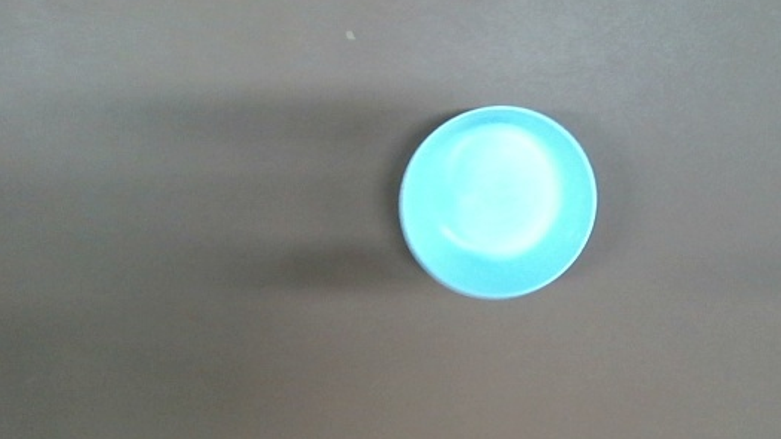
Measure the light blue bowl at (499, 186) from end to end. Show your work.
Actual size ≈ 12.3 cm
Endpoints: (399, 202), (595, 202)
Size in the image = 595 - 399 = 196 px
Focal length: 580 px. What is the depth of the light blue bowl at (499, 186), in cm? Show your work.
Distance = focal length · actual size / size in the image = 580 · 12.3 / 196 = 36.4 cm
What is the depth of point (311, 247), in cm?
40.6
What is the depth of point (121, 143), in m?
0.387
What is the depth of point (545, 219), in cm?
38.8
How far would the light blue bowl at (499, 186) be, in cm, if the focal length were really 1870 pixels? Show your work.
Distance = focal length · actual size / size in the image = 1870 · 12.3 / 196 = 117.4 cm
